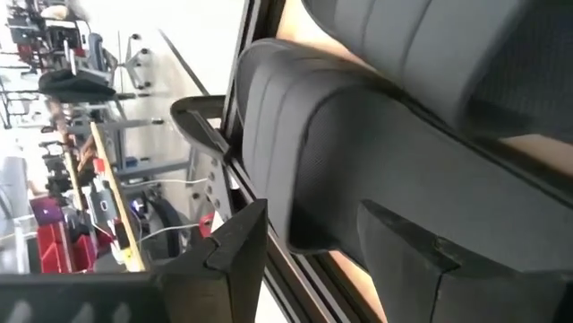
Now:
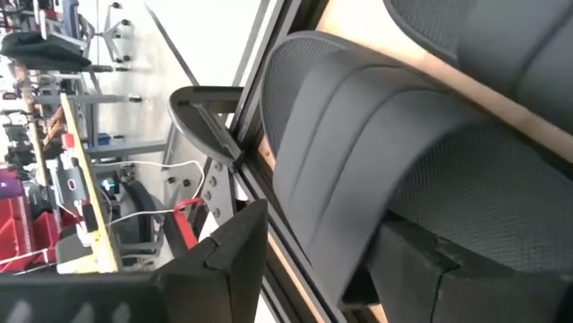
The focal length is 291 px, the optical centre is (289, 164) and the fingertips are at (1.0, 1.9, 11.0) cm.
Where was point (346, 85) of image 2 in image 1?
[277, 75]
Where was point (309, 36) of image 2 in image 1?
[263, 42]
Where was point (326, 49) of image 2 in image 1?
[272, 51]
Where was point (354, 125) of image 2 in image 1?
[277, 103]
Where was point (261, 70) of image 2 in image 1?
[235, 75]
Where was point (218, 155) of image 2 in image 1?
[212, 151]
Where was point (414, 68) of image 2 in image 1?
[340, 59]
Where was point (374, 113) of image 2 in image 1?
[288, 91]
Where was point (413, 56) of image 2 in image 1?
[341, 50]
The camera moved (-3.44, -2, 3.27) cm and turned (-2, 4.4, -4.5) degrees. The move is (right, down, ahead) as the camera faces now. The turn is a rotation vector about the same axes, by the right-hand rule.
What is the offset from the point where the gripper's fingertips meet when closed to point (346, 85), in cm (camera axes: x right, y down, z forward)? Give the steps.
Match in image 1: (277, 75)
Lens distortion: small
Without the rotation = (277, 75) rotated by (2, -4.4, 4.5) degrees = (262, 62)
Shift in x = 262 - 346 = -84 px
Pixels from centre = 262 - 289 = -27 px
Depth = (focal length * move right - pixels from centre * move ahead) / shift = (291 * (-3.44) - (-27) * 3.27) / (-84) = (-1001.04 - (-88.29)) / (-84) = -912.75 / (-84) = 10.9 cm
Right of the camera = (x - centre x) * depth / focal length = (346 - 289) * 10.9 / 291 = 2.1 cm
Down from the camera = (y - centre y) * depth / focal length = (85 - 164) * 10.9 / 291 = -3.0 cm
From the fingertips = (right, down, depth) - fingertips = (2.1, -3.0, 10.9) - (1.0, 1.9, 11.0) = (1.1, -4.9, -0.1) cm
Between the fingers? no
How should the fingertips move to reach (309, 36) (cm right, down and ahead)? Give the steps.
Match in image 1: (263, 42)
Lens distortion: small
Without the rotation = (263, 42) rotated by (2, -4.4, 4.5) degrees = (250, 26)
Shift in x = 250 - 309 = -59 px
Pixels from centre = 250 - 289 = -39 px
Depth = (focal length * move right - pixels from centre * move ahead) / shift = (291 * (-3.44) - (-39) * 3.27) / (-59) = (-1001.04 - (-127.53)) / (-59) = -873.51 / (-59) = 14.8 cm
Right of the camera = (x - centre x) * depth / focal length = (309 - 289) * 14.8 / 291 = 1.0 cm
Down from the camera = (y - centre y) * depth / focal length = (36 - 164) * 14.8 / 291 = -6.5 cm
From the fingertips = (right, down, depth) - fingertips = (1.0, -6.5, 14.8) - (1.0, 1.9, 11.0) = (0.0, -8.4, 3.8) cm
Between the fingers? no
